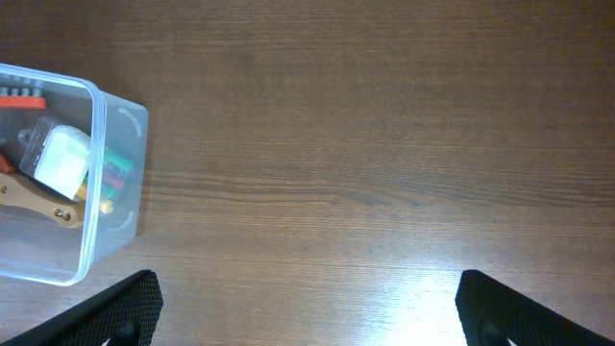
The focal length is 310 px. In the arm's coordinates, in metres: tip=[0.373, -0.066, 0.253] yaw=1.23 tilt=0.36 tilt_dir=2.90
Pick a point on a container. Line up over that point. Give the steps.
Container: at (50, 250)
Going straight down, the gripper lands at: (314, 187)
Error right in the image: about -0.325 m
Error up in the image: about -0.083 m
Image right, in the arm's axes = (cos(yaw), sin(yaw)) = (cos(1.23), sin(1.23)) = (0.334, 0.942)
Image up, in the arm's axes = (-sin(yaw), cos(yaw)) = (-0.942, 0.334)
Move = error right * image right + error up * image up = -0.325 * (0.334, 0.942) + (-0.083) * (-0.942, 0.334) = (-0.030, -0.334) m
Target = tip + move = (0.373, -0.066) + (-0.030, -0.334) = (0.343, -0.400) m
Distance to move = sqrt((-0.030)^2 + (-0.334)^2) = 0.335 m
Already lined up (within 0.02 m)? 0.335 >= 0.02, so no
